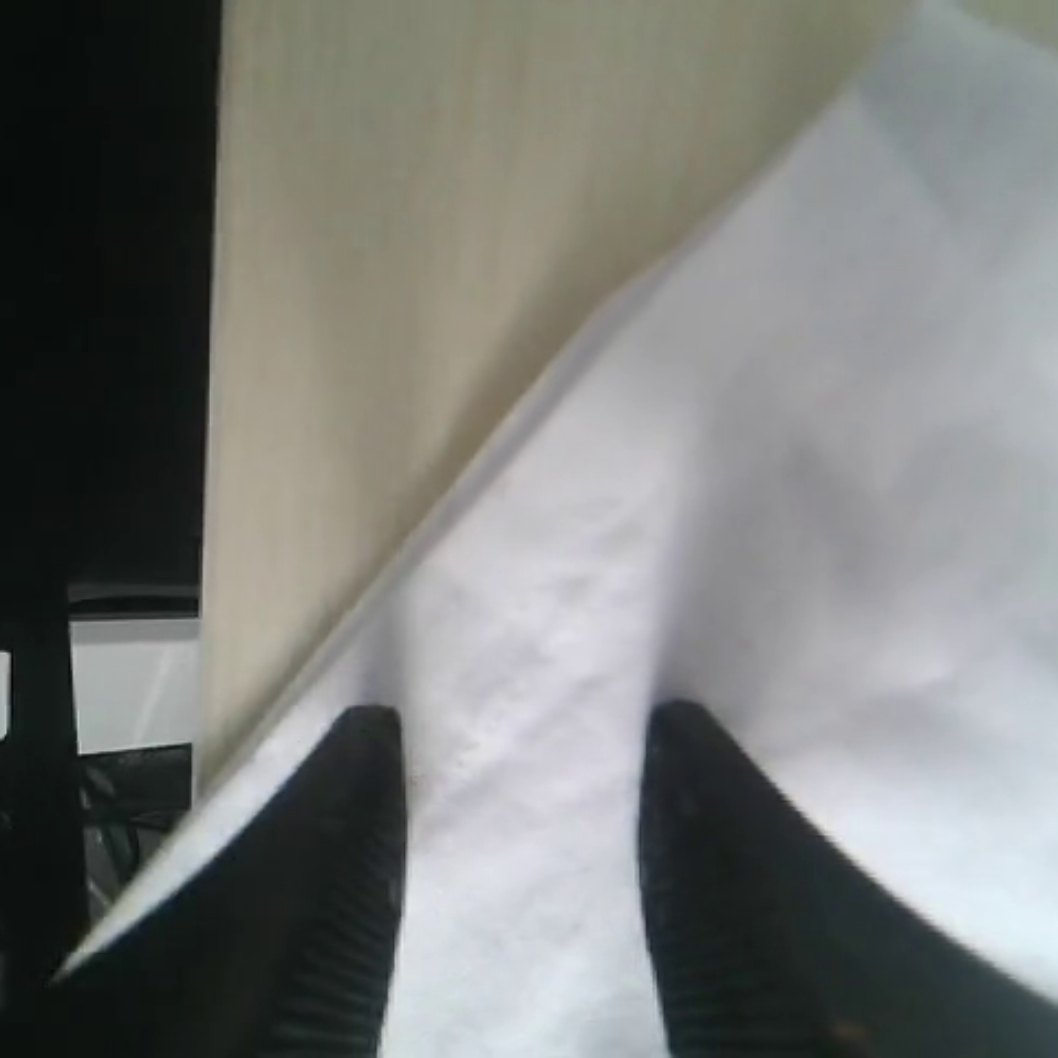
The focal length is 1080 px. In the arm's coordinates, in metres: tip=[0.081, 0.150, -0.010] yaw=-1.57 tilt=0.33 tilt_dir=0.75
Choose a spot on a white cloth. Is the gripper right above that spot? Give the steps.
White cloth: pixel (871, 483)
Where the gripper would land: (537, 791)
Error right in the image ~ 0.034 m
Error up in the image ~ 0.035 m
Image right, in the arm's axes = (cos(yaw), sin(yaw)) = (cos(-1.57), sin(-1.57)) = (0.001, -1.000)
Image up, in the arm's axes = (-sin(yaw), cos(yaw)) = (1.000, 0.001)
Move = error right * image right + error up * image up = 0.034 * (0.001, -1.000) + 0.035 * (1.000, 0.001) = (0.035, -0.034) m
Goal = tip + move = (0.081, 0.150) + (0.035, -0.034) = (0.116, 0.116) m
Distance to move = sqrt(0.035**2 + (-0.034)**2) = 0.049 m
Lined up (within 0.02 m)? 0.049 >= 0.02, so no
